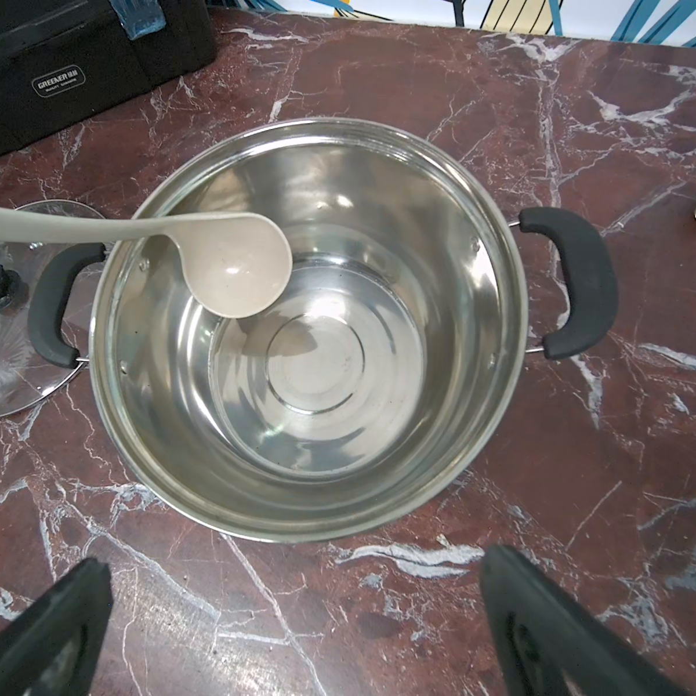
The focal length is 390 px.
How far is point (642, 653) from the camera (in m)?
0.239
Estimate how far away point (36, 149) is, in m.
0.514
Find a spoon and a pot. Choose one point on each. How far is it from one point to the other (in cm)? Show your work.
Spoon: at (235, 252), depth ≈ 29.7 cm
Pot: at (297, 421), depth ≈ 32.6 cm
Gap across the image ≈ 13.4 cm
Depth gap = 32.6 - 29.7 = 2.9 cm
Total distance = √(gap across the image² + depth gap²) = √(13.4² + 2.9²) = 13.7 cm
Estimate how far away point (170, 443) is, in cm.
24.9
